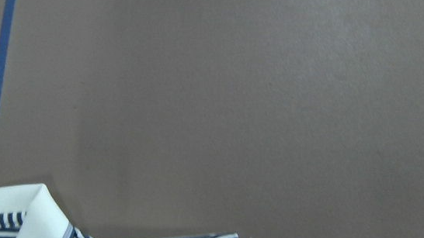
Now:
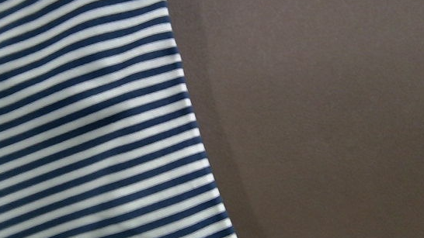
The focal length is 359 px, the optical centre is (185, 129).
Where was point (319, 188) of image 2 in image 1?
out of view
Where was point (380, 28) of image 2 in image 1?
out of view
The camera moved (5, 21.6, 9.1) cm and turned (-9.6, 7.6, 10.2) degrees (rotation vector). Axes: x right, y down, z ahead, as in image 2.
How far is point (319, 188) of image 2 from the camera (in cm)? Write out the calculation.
In image 1: out of view, so can't triangulate
Estimated depth ≈ 14.7 cm
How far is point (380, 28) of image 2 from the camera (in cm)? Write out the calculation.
In image 1: out of view, so can't triangulate
Estimated depth ≈ 14.6 cm
